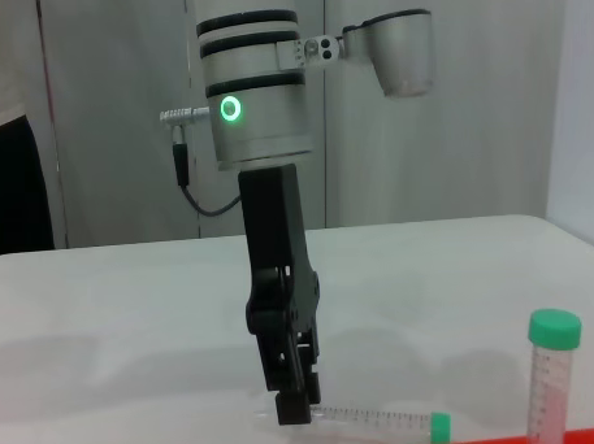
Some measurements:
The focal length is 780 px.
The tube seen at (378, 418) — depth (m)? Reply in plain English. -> The tube seen at (378, 418) lies at roughly 0.486 m from the camera.
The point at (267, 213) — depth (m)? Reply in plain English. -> The point at (267, 213) lies at roughly 0.396 m from the camera.
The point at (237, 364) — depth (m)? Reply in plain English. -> The point at (237, 364) lies at roughly 0.557 m from the camera.
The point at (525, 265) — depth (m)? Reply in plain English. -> The point at (525, 265) lies at roughly 0.755 m from the camera.
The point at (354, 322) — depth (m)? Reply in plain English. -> The point at (354, 322) lies at roughly 0.627 m from the camera.
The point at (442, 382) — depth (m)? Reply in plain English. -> The point at (442, 382) lies at roughly 0.542 m from the camera.
